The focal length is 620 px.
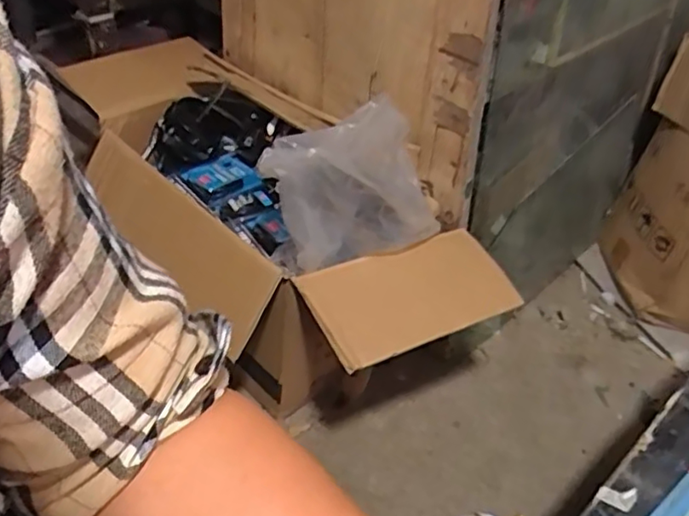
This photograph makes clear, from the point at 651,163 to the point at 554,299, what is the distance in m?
0.300

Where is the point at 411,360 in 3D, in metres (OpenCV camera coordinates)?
(0.108, 0.164, 0.989)

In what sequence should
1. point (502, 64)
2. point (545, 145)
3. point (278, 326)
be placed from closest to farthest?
point (278, 326)
point (502, 64)
point (545, 145)

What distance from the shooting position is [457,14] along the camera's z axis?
693mm

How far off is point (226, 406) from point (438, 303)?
1.355 ft

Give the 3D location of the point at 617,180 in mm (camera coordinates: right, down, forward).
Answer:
(555, -157, 1254)

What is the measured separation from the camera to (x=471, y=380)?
1.003 metres

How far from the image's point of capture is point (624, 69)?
1095 millimetres

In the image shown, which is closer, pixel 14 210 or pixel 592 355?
pixel 14 210

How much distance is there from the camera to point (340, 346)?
2.137 feet

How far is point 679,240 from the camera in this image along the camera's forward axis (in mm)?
1042

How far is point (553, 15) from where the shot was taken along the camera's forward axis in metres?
0.780

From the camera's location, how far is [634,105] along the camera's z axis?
1180 mm

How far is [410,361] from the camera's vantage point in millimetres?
989

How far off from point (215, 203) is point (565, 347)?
65.6 centimetres

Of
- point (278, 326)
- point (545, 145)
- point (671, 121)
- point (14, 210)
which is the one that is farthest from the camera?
point (671, 121)

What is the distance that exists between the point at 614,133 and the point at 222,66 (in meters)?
0.745

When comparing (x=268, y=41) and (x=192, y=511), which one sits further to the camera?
(x=268, y=41)

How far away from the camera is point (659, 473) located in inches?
22.70

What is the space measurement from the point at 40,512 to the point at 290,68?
764 millimetres

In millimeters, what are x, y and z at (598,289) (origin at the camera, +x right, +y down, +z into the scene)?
(490, 62, 1191)

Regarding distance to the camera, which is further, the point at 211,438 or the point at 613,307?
the point at 613,307

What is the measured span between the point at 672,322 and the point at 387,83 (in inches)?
27.08
